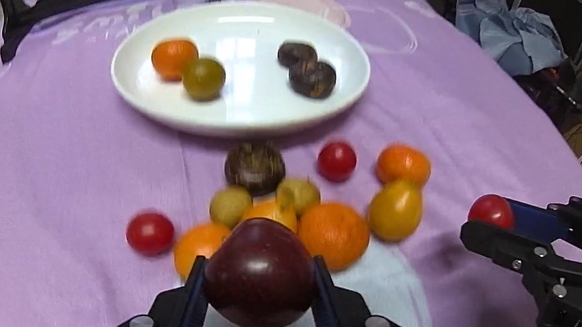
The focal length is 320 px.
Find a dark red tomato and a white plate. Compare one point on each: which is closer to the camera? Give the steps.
Dark red tomato: pixel (149, 233), depth: about 17.6 cm
White plate: pixel (243, 36), depth: about 35.1 cm
Compare the depths: 17.6 < 35.1
Answer: dark red tomato
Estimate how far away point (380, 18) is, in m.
0.412
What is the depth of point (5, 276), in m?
0.164
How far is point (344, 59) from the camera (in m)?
0.311
